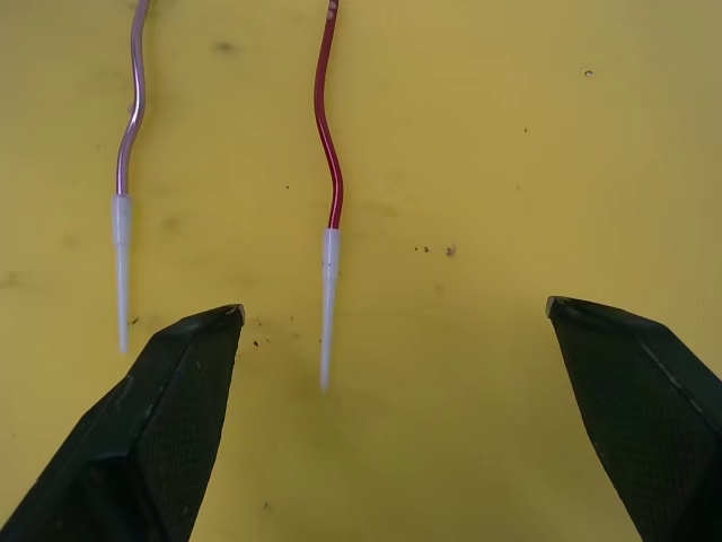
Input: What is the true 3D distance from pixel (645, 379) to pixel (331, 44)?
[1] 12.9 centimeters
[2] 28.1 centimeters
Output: [1] 12.9 centimeters
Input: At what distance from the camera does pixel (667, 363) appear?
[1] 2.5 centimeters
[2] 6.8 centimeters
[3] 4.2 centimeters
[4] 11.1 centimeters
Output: [2] 6.8 centimeters
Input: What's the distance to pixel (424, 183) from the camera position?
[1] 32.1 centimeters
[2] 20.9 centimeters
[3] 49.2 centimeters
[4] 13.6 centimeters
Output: [4] 13.6 centimeters
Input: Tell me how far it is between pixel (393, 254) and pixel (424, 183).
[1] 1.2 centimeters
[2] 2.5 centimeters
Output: [2] 2.5 centimeters
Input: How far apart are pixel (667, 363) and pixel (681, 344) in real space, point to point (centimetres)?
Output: 0.7 centimeters.
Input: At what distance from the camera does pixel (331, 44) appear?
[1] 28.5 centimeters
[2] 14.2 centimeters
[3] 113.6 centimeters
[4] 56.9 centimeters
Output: [2] 14.2 centimeters
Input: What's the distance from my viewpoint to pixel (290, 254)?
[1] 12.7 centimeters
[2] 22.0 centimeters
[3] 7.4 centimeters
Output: [1] 12.7 centimeters
